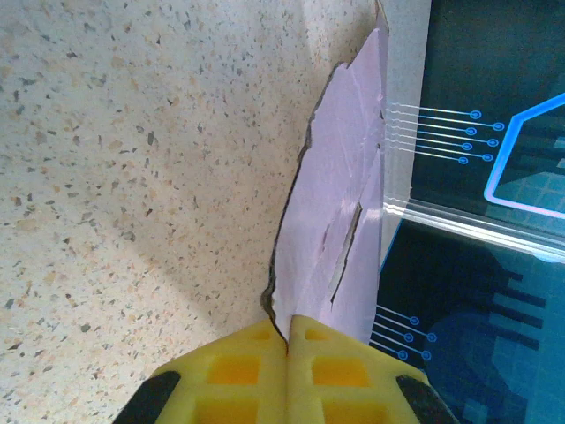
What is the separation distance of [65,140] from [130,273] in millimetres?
58

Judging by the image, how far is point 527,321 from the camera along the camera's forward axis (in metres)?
0.655

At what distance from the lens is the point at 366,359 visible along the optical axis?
0.068m

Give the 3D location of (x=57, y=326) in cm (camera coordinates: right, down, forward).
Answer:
(-7.7, 3.9, 11.6)

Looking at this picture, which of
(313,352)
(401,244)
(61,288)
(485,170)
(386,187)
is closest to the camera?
(313,352)

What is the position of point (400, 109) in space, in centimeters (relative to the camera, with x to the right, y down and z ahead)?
(16.0, -13.9, 46.5)

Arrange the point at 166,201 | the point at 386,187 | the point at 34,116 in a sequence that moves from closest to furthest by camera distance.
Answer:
the point at 34,116 < the point at 166,201 < the point at 386,187

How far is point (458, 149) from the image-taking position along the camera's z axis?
2.139 feet

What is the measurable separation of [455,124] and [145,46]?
61.9 cm

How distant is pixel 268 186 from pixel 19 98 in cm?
13.9

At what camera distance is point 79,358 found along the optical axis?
128 millimetres

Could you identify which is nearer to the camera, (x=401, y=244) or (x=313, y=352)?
(x=313, y=352)

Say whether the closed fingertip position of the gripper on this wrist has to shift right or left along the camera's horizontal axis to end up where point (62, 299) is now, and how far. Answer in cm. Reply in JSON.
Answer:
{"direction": "left", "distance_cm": 7.6}

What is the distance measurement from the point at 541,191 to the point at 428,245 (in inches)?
9.57

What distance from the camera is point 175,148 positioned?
14.0 cm

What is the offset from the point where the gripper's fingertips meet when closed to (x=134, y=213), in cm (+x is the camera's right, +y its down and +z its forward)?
(-5.8, -3.4, 3.8)

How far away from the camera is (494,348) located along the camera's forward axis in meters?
0.641

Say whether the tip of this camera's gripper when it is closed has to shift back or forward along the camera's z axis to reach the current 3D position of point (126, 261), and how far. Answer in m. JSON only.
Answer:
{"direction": "forward", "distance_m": 0.041}

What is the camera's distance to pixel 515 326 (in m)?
0.655

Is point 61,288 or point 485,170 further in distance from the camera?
point 485,170

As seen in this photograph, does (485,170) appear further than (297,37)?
Yes

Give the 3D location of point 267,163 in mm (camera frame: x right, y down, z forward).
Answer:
(-9, -28, 205)

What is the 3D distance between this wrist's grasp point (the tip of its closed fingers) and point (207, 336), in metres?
0.123

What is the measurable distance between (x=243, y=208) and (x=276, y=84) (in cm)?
7.2

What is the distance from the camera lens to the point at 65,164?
104 millimetres

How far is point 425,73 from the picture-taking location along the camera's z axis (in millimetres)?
565

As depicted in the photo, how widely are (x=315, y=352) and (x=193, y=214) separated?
106mm
